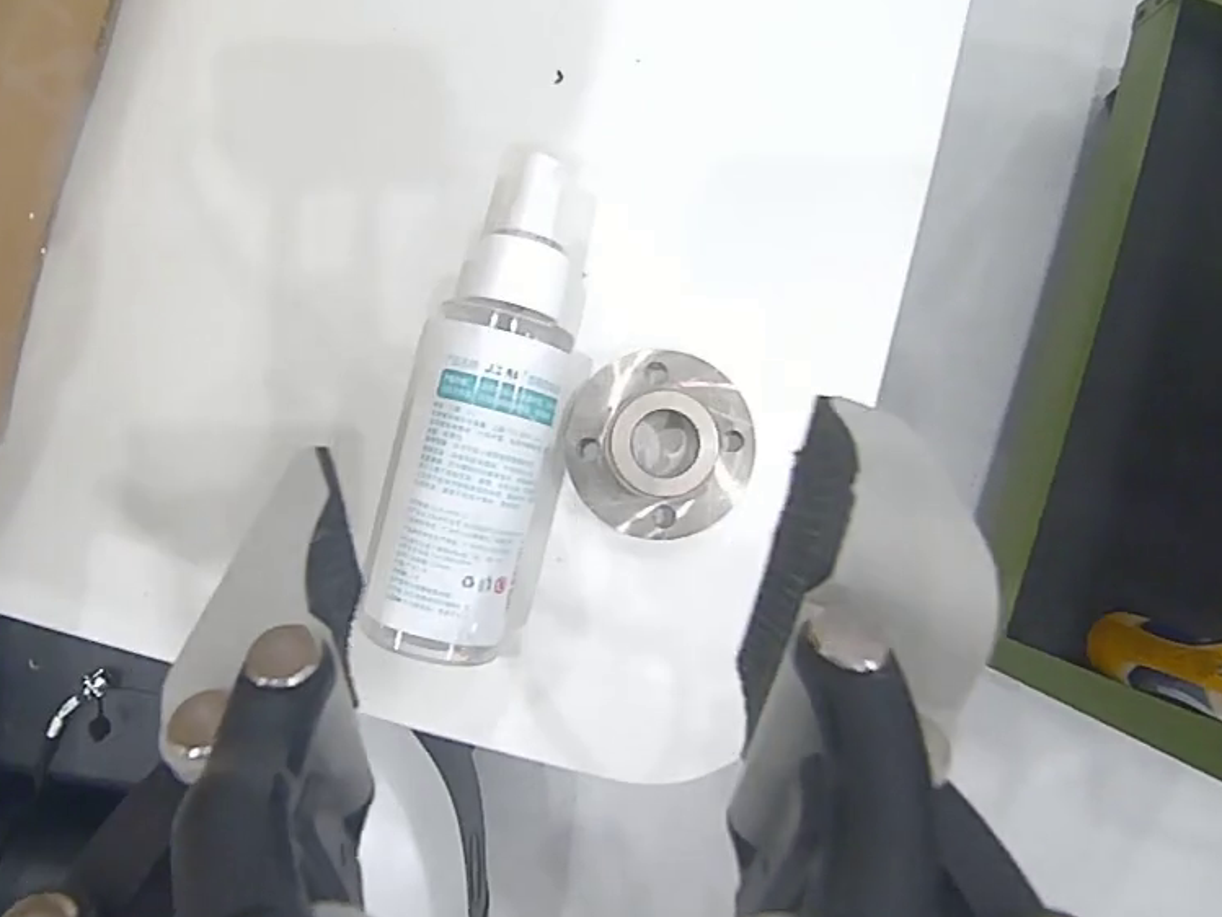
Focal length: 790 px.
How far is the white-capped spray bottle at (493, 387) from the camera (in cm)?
21.3
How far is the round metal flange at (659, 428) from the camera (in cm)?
23.1
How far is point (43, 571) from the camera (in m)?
0.24
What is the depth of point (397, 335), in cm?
24.0
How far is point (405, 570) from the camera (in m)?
0.20
